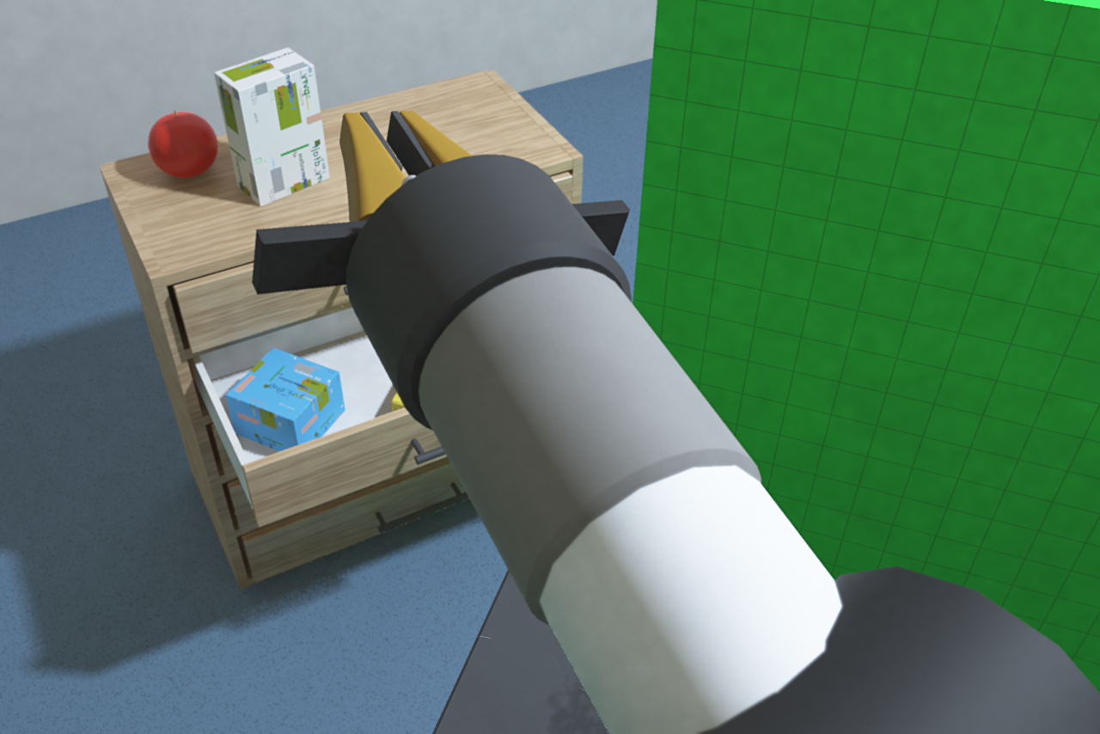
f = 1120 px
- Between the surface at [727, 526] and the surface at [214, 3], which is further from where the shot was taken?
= surface at [214, 3]
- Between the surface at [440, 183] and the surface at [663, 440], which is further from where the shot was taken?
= surface at [440, 183]
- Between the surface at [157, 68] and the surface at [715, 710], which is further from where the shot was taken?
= surface at [157, 68]
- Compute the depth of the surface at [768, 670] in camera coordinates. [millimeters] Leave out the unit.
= 194
